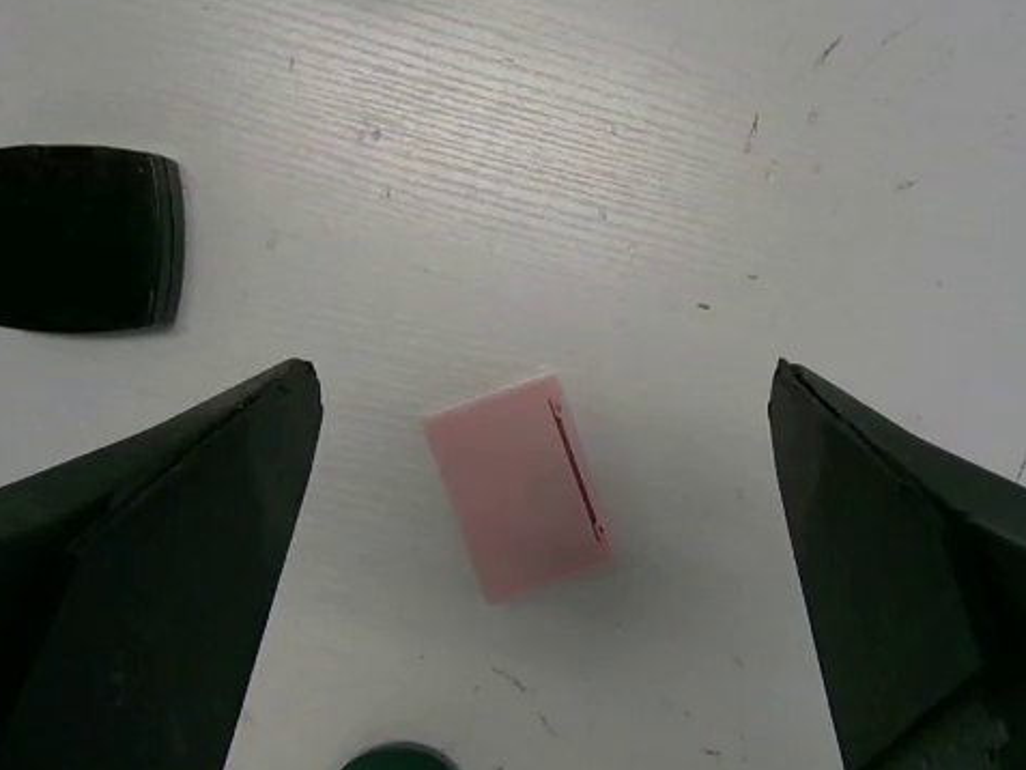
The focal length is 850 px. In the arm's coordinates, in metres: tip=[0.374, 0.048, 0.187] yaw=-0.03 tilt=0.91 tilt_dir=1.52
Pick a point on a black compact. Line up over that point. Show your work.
Black compact: at (78, 237)
Where the gripper would land: (546, 342)
Gap right in the image ≈ -0.166 m
Gap up in the image ≈ 0.036 m
Image right, in the arm's axes = (cos(yaw), sin(yaw)) = (cos(-0.03), sin(-0.03)) = (1.000, -0.030)
Image up, in the arm's axes = (-sin(yaw), cos(yaw)) = (0.030, 1.000)
Move = gap right × image right + gap up × image up = -0.166 × (1.000, -0.030) + 0.036 × (0.030, 1.000) = (-0.165, 0.041) m
New position = tip + move = (0.374, 0.048) + (-0.165, 0.041) = (0.209, 0.089) m
Distance to move = √((-0.165)² + 0.041²) = 0.170 m
Lined up before moving (within 0.02 m)? 0.170 ≥ 0.02, so no
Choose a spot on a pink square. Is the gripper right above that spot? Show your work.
Pink square: at (504, 448)
Where the gripper would land: (546, 342)
Gap right in the image ≈ -0.016 m
Gap up in the image ≈ -0.040 m
Image right, in the arm's axes = (cos(yaw), sin(yaw)) = (cos(-0.03), sin(-0.03)) = (1.000, -0.030)
Image up, in the arm's axes = (-sin(yaw), cos(yaw)) = (0.030, 1.000)
Move = gap right × image right + gap up × image up = -0.016 × (1.000, -0.030) + (-0.040) × (0.030, 1.000) = (-0.017, -0.040) m
New position = tip + move = (0.374, 0.048) + (-0.017, -0.040) = (0.357, 0.008) m
Distance to move = √((-0.017)² + (-0.040)²) = 0.043 m
Lined up (within 0.02 m)? 0.043 ≥ 0.02, so no
